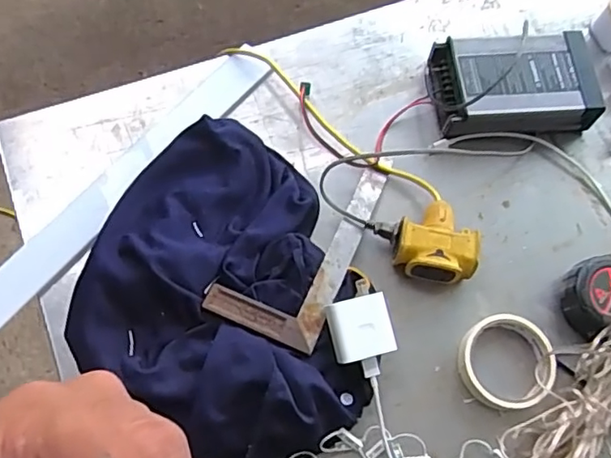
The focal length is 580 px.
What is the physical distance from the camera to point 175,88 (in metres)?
0.69

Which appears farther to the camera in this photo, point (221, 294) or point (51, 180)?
point (51, 180)

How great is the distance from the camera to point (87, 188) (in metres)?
0.65

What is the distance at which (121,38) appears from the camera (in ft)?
5.56

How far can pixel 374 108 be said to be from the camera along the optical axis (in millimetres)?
694

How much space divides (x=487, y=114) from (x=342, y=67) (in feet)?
0.61

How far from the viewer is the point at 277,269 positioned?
57.5 cm

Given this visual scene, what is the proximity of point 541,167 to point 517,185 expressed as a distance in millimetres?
39

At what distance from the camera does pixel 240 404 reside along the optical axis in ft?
1.67

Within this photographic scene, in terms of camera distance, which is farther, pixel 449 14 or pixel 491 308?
pixel 449 14

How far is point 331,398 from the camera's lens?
52.4 cm

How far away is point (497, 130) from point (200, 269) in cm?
37.1

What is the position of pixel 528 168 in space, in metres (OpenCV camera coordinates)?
(0.259, -0.070, 0.666)

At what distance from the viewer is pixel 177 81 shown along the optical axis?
69.7 cm

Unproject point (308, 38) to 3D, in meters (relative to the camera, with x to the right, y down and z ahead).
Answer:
(0.004, -0.242, 0.733)

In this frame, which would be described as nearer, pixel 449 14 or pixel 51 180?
pixel 51 180

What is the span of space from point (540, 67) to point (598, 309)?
0.28 metres

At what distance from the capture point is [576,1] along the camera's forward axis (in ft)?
2.50

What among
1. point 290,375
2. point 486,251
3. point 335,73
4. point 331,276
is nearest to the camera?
point 290,375

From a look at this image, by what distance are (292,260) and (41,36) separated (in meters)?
1.47

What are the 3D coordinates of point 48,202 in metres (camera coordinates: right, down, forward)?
(-0.288, -0.029, 0.649)

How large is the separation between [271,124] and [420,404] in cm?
35.4

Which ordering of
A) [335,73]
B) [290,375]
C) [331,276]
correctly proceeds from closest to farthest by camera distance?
[290,375] < [331,276] < [335,73]
